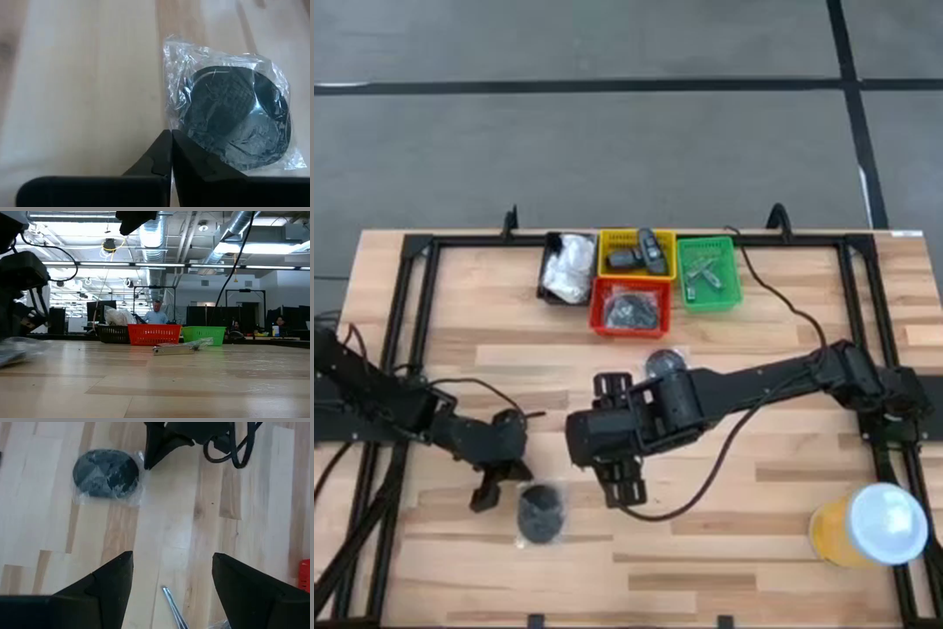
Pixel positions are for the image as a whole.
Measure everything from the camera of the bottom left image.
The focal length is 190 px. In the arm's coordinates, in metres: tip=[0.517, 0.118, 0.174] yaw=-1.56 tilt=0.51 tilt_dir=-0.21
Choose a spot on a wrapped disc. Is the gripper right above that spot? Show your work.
Wrapped disc: pixel (107, 475)
Spot straight below the gripper: (148, 554)
Offset right in the picture ≈ -0.064 m
Offset up in the picture ≈ 0.116 m
Picture right, in the arm's axes = (cos(yaw), sin(yaw)) = (cos(-1.56), sin(-1.56)) = (0.011, -1.000)
Picture up, in the arm's axes = (-sin(yaw), cos(yaw)) = (1.000, 0.011)
Move = offset right * picture right + offset up * picture up = -0.064 * (0.011, -1.000) + 0.116 * (1.000, 0.011) = (0.115, 0.065) m
Target = tip + move = (0.517, 0.118) + (0.115, 0.065) = (0.632, 0.183) m
Length of the move = sqrt(0.115^2 + 0.065^2) = 0.132 m
Lined up (within 0.02 m)? 0.132 >= 0.02, so no
